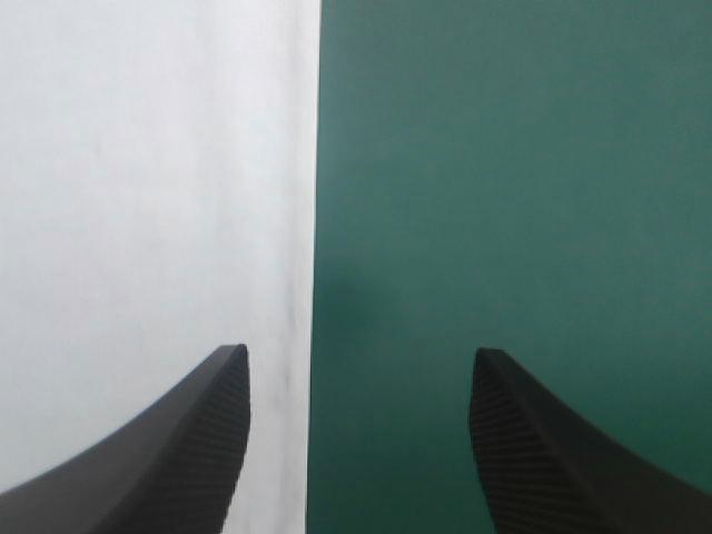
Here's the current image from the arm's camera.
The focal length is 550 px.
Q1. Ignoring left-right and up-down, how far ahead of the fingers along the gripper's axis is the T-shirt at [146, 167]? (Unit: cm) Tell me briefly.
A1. Approx. 13.2 cm.

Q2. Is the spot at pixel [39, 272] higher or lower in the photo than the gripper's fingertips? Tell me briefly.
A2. In the photo, the spot at pixel [39, 272] appears higher than the gripper's fingertips.

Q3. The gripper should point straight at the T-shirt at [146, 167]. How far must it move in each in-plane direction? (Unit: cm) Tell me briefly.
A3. Approximately 9.2 cm to the left and 1.9 cm up.

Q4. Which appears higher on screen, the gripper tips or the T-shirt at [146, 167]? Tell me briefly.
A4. The T-shirt at [146, 167] is higher in the camera image.

